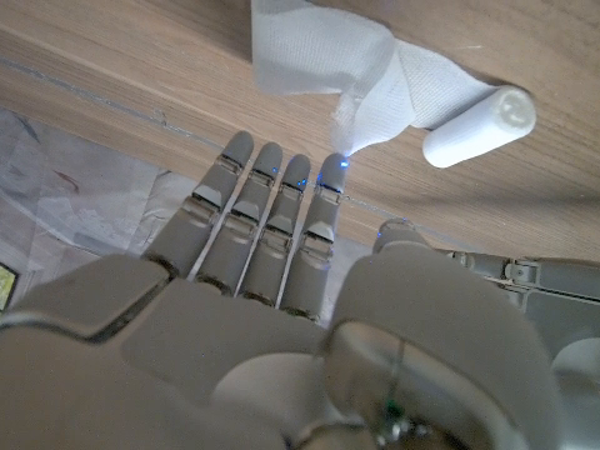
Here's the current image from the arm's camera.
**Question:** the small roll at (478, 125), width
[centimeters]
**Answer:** My estimate is 2.3 centimeters.

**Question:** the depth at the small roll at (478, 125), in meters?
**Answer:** It's roughly 0.147 meters from the lens.

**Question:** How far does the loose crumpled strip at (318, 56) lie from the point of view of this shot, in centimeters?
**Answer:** Around 15.7 centimeters.

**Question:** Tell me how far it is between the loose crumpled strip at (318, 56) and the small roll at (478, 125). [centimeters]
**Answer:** About 9.2 centimeters.

